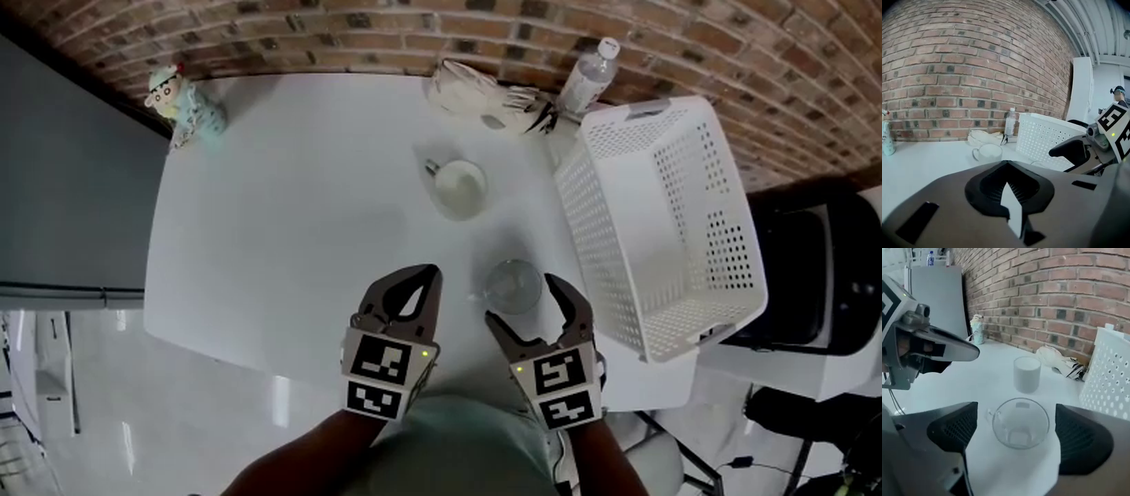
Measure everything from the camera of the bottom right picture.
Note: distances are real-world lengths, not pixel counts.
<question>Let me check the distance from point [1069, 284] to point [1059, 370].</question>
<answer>~14.2 inches</answer>
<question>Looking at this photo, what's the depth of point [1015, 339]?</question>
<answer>~22.8 inches</answer>
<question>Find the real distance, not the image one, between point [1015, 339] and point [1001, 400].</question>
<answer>~16.8 inches</answer>
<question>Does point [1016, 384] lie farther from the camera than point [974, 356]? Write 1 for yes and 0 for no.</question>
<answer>1</answer>
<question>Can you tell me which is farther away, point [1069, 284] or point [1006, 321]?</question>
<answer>Point [1006, 321]</answer>
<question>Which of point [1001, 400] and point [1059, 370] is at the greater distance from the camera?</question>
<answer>Point [1059, 370]</answer>
